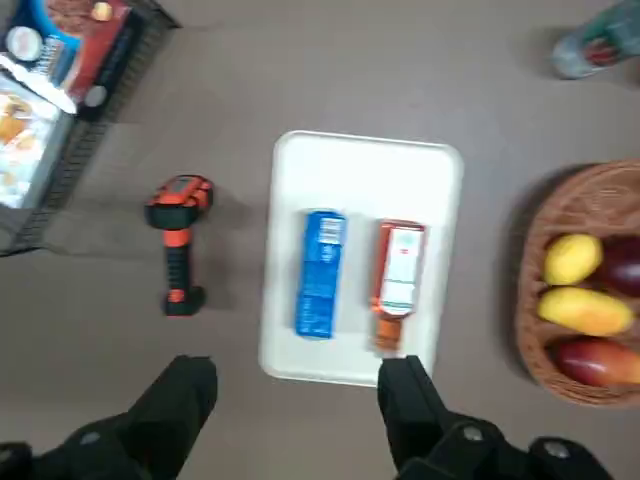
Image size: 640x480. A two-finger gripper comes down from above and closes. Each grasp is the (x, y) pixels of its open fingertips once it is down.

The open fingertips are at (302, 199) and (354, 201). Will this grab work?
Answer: No

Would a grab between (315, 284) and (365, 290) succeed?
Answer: No

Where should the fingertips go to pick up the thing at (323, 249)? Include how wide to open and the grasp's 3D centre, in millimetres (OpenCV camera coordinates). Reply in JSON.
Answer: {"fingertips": [[295, 269], [346, 274]], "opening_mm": 73, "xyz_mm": [-3, 40, 558]}

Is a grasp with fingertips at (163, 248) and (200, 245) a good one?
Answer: Yes

